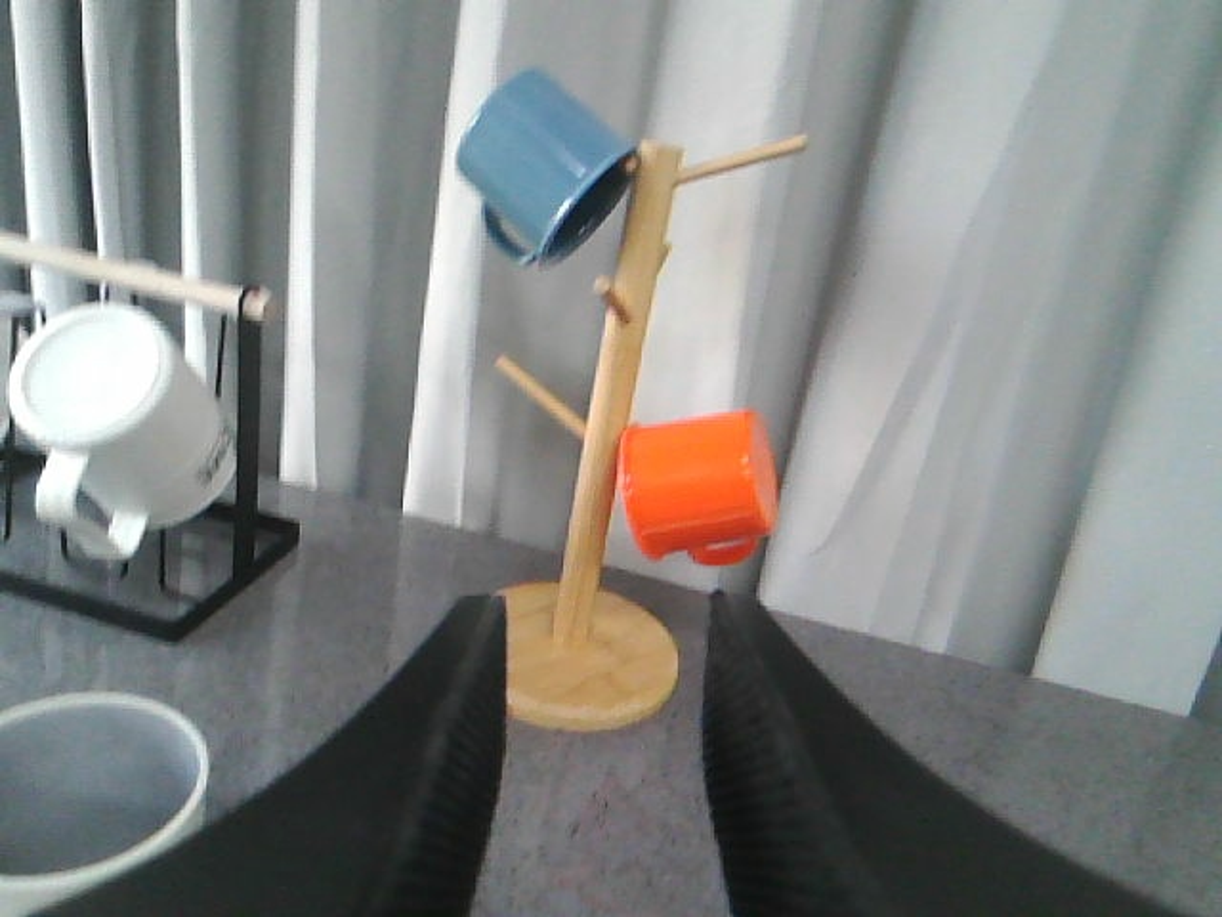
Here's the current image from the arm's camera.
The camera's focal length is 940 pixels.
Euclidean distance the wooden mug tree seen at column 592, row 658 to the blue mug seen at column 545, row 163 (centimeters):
27.6
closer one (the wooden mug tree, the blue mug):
blue mug
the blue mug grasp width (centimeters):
8.0
